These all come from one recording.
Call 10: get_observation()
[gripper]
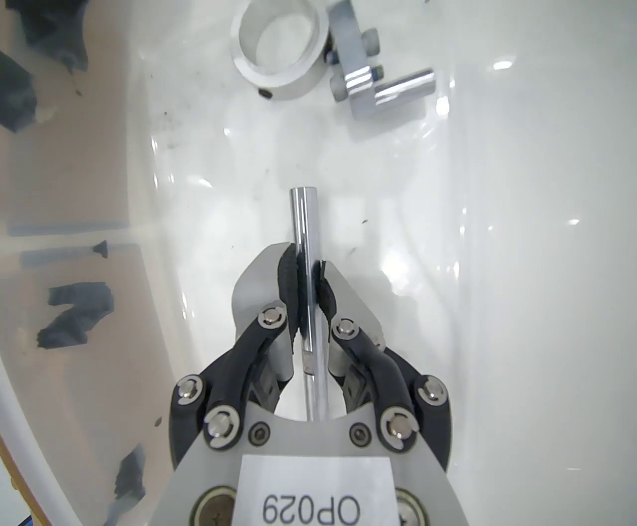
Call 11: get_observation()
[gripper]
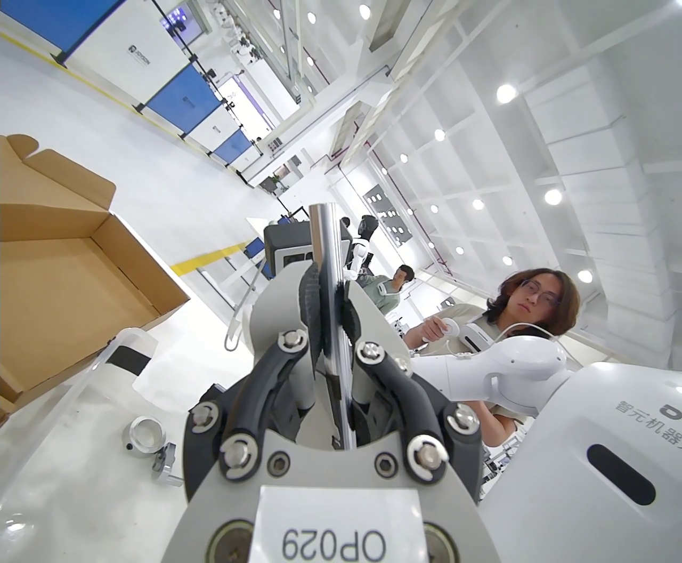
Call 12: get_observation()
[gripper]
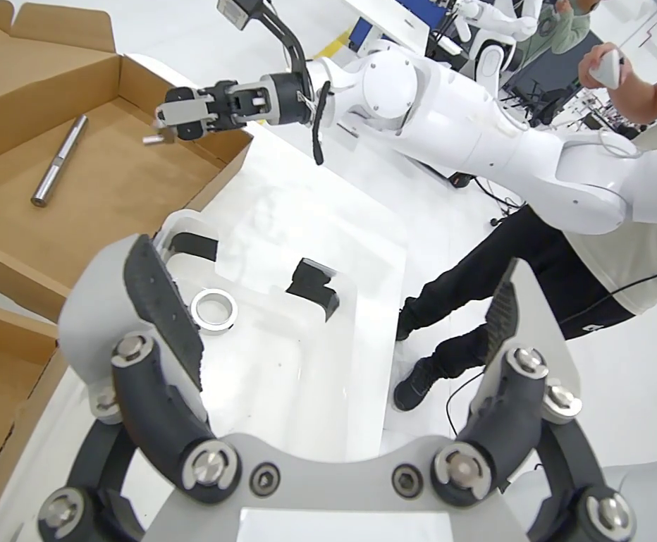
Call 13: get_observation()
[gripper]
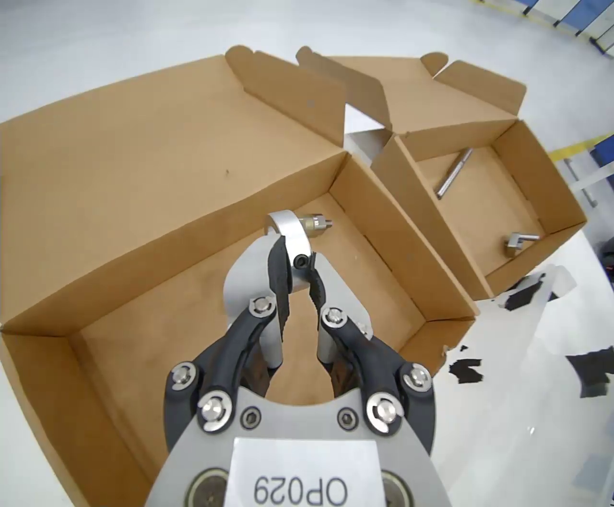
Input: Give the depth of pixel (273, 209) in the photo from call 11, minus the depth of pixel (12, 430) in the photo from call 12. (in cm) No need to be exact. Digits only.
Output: 565
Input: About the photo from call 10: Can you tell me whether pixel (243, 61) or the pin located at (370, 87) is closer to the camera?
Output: pin located at (370, 87)
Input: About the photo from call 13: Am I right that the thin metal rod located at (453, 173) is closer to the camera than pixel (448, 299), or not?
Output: nope
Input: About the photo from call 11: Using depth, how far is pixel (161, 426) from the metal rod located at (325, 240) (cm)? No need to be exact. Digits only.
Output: 37
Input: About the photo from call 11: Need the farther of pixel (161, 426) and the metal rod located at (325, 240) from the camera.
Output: pixel (161, 426)
